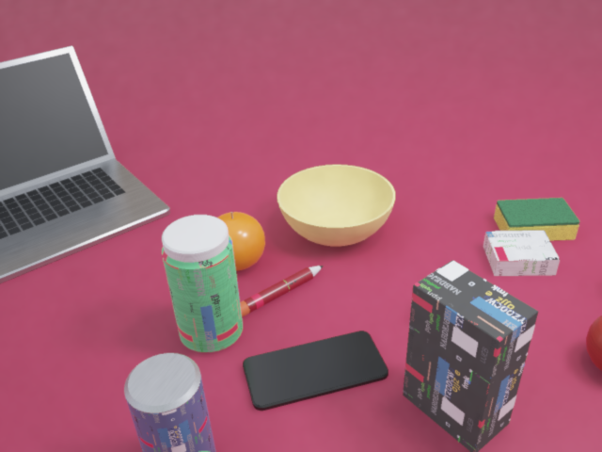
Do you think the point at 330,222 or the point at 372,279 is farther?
the point at 330,222

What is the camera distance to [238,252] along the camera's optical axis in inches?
30.78

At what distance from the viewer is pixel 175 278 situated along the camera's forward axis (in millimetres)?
639

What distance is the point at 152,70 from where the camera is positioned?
58.80 inches

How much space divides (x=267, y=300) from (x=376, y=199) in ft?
0.83

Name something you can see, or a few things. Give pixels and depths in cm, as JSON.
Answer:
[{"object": "box", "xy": [466, 353], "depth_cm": 52.9}]

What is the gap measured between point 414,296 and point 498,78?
38.14 inches

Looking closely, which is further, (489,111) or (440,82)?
(440,82)

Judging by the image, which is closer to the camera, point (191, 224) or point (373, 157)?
point (191, 224)

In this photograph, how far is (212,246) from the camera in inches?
24.51

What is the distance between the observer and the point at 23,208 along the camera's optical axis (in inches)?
37.64

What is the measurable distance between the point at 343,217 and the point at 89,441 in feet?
1.57

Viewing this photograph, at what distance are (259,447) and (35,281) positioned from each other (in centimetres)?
42.5

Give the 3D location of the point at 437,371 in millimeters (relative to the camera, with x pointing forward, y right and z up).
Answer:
(573, 132, -141)

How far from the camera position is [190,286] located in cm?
63.8

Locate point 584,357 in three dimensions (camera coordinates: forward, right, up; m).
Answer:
(0.676, 0.323, -0.150)

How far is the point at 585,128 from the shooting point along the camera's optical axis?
1.14 metres

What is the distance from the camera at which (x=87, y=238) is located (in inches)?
34.75
